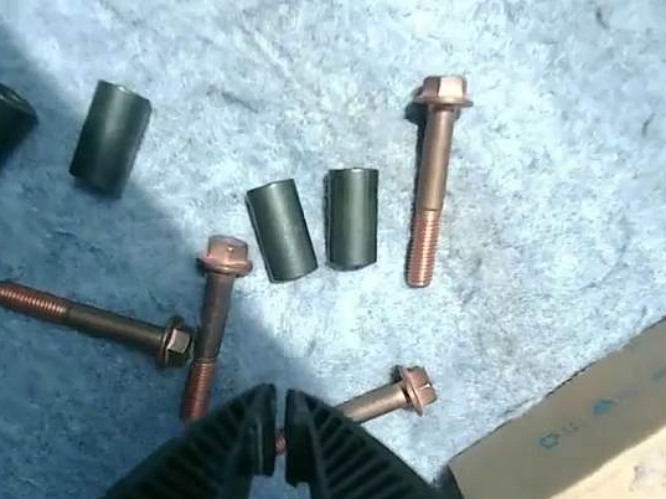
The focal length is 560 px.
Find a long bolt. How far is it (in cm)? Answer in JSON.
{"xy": [225, 260], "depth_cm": 19.5}
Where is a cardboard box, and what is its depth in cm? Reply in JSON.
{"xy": [581, 490], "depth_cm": 18.0}
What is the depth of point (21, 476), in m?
0.227
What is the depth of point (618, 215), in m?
0.213
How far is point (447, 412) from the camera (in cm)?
22.8
